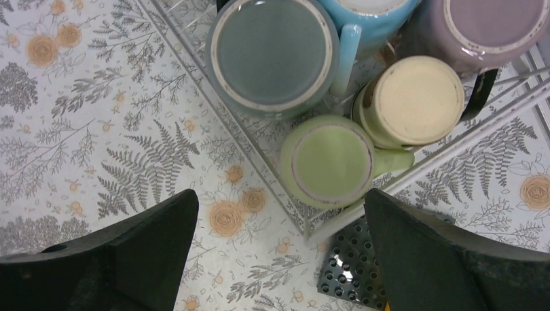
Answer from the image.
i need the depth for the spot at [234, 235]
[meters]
0.359 meters.

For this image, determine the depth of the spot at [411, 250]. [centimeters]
9.4 centimeters.

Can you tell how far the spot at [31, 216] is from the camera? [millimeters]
385 millimeters.

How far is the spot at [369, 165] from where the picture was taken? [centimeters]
19.7 centimeters.

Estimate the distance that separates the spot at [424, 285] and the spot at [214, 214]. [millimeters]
302 millimeters.

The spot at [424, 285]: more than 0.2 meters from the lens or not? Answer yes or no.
No.

